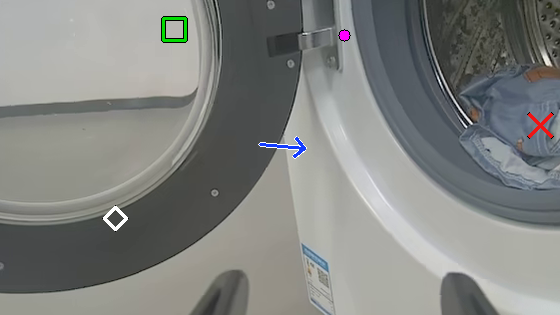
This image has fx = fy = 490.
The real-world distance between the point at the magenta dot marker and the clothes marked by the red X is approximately 211 millimetres.
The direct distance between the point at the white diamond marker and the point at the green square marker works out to 194 millimetres.
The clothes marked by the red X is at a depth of 431 millimetres.
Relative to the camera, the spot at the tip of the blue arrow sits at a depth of 624 millimetres.
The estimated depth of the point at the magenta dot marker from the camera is 521 millimetres.
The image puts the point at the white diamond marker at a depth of 512 millimetres.
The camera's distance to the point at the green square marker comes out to 474 millimetres.
